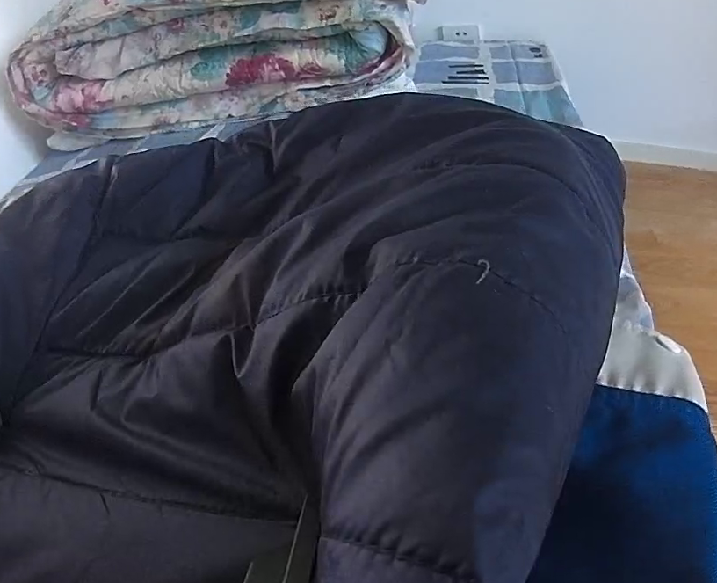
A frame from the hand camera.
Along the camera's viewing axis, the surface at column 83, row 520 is 12.7 cm out.
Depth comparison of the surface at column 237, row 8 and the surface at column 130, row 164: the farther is the surface at column 237, row 8.
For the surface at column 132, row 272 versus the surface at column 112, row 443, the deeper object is the surface at column 132, row 272.
